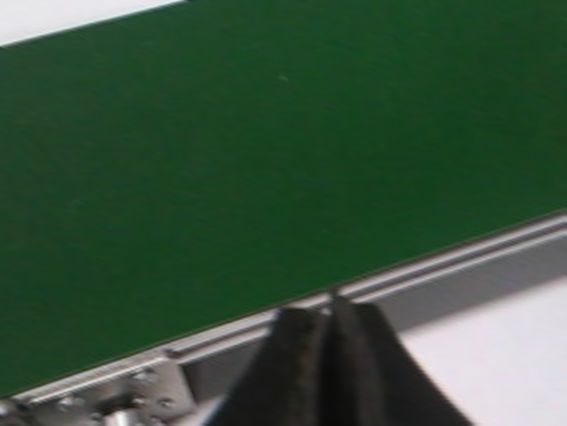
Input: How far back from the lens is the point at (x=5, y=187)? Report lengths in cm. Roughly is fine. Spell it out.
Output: Thirty centimetres.
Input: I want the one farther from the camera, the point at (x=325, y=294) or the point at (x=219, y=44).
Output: The point at (x=219, y=44).
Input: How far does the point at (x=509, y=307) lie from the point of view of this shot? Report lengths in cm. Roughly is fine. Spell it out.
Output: Thirty-four centimetres.
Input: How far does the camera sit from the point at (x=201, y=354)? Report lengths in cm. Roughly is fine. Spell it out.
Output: Twenty-seven centimetres.
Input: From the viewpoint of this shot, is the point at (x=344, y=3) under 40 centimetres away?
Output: Yes.
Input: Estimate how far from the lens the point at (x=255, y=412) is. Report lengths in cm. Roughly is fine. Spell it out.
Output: Nine centimetres.
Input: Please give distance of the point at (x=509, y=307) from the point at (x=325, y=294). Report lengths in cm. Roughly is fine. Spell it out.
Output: Eleven centimetres.
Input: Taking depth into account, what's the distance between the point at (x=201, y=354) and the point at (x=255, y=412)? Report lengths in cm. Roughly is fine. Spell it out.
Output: Nineteen centimetres.
